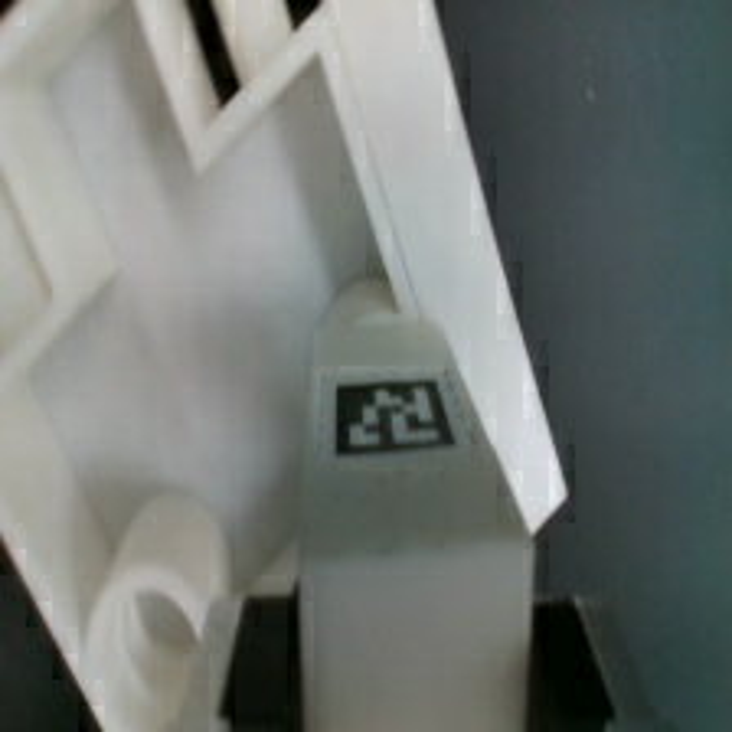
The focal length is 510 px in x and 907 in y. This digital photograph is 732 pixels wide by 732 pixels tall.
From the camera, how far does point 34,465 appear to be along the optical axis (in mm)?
138

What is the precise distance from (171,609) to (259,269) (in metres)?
0.07

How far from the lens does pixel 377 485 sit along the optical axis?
72 millimetres

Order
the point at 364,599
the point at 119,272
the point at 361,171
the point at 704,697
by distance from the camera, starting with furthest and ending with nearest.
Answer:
the point at 704,697 → the point at 119,272 → the point at 361,171 → the point at 364,599

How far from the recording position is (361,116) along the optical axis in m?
0.12

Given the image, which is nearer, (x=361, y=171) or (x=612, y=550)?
(x=361, y=171)

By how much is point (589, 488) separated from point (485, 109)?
78 mm

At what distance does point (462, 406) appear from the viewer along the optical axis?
0.09m

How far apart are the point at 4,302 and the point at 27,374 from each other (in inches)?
0.63

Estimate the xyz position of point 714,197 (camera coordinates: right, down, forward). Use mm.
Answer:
(105, -28, 158)

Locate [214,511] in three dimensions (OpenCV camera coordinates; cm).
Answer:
(-4.8, 2.6, 15.6)

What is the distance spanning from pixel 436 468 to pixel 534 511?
0.230 ft

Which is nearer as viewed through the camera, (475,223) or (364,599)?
(364,599)

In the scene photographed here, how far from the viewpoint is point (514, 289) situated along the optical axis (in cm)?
15.7

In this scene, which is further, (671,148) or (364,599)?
(671,148)

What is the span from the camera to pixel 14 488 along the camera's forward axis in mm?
129

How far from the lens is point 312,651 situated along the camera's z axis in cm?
6.6

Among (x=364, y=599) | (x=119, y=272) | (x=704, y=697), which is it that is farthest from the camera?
(x=704, y=697)

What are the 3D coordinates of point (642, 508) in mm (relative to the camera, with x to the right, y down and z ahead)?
(90, 28, 173)

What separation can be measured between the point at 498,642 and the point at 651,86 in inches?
4.88

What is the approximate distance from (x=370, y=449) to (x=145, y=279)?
9.4 centimetres

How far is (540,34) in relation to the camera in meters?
0.15

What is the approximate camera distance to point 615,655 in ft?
0.24
